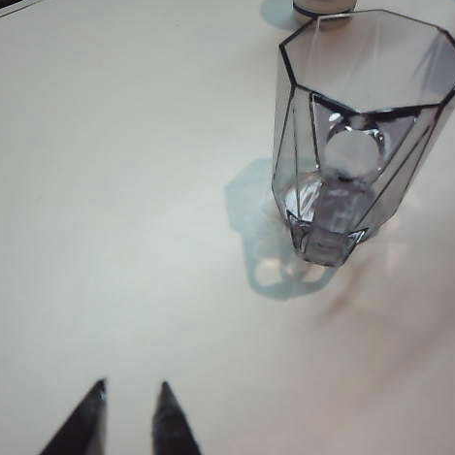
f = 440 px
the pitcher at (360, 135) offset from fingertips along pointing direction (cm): 10.3
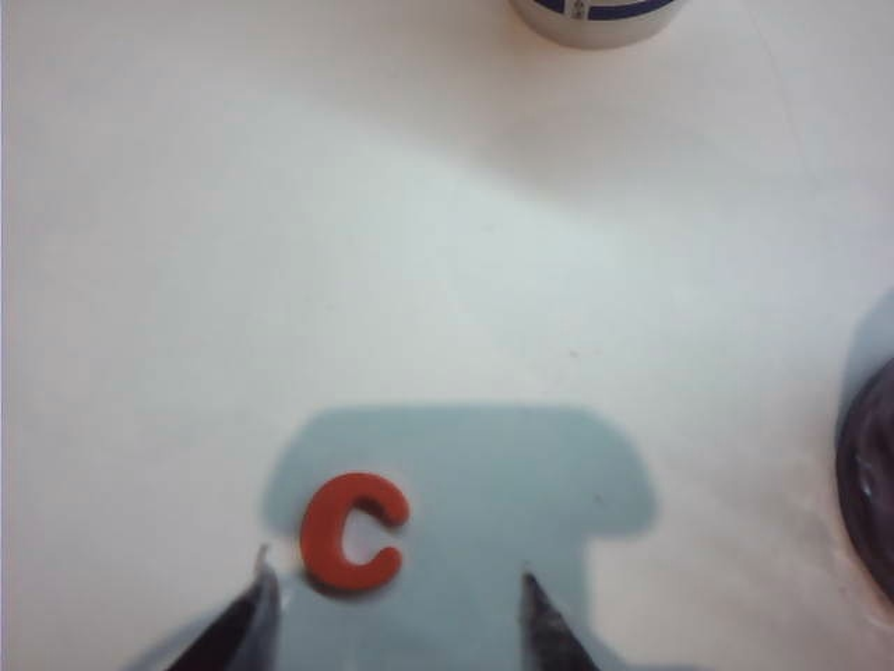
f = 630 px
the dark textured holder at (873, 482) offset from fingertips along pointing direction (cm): 3.1
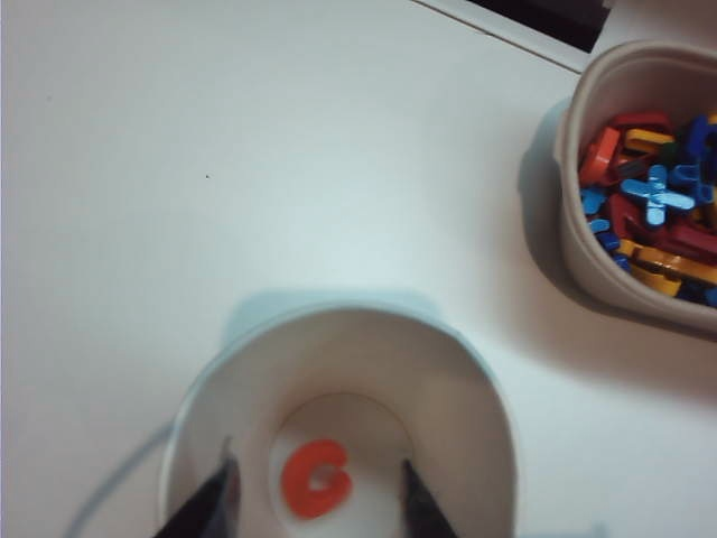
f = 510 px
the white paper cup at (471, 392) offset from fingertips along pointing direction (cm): 2.4
